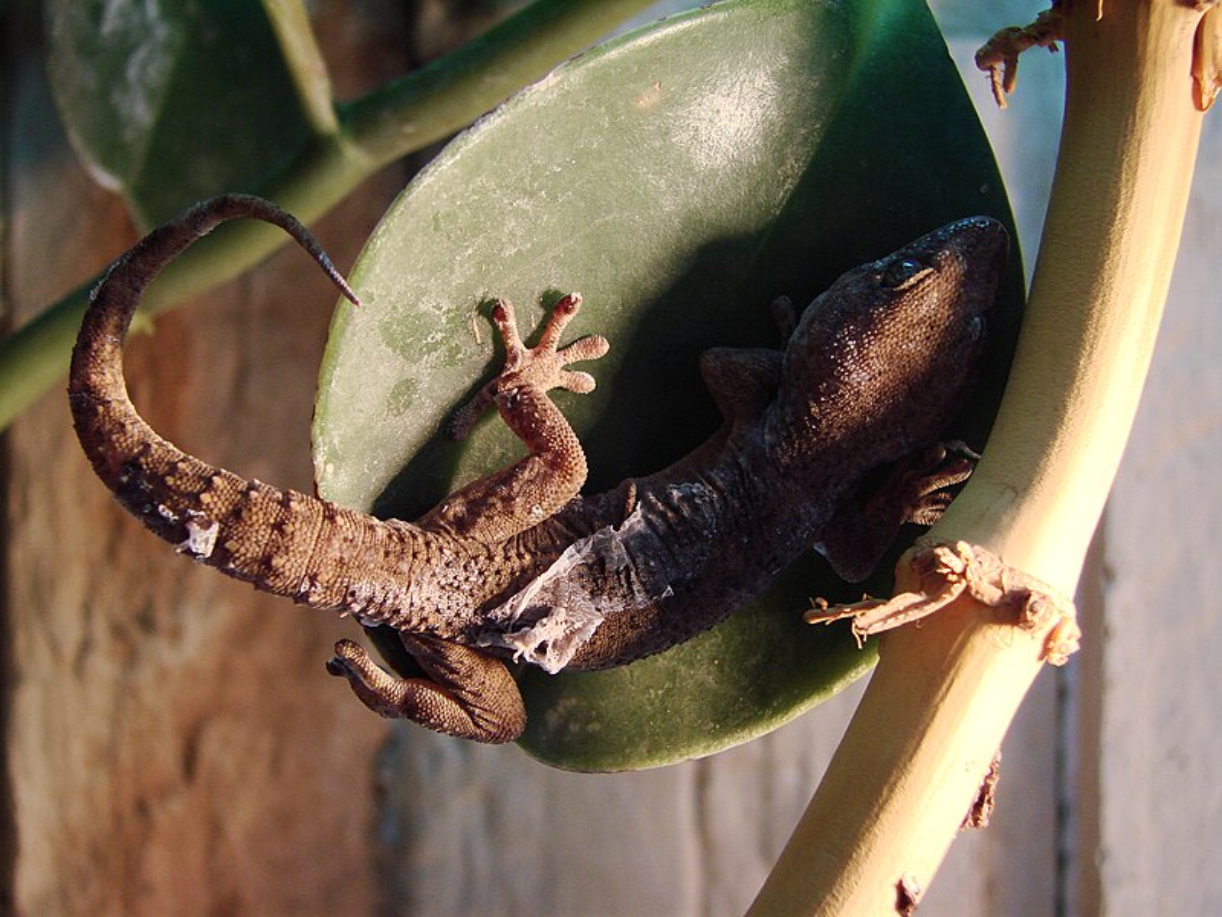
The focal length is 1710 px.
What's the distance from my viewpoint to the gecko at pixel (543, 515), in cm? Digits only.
14.3

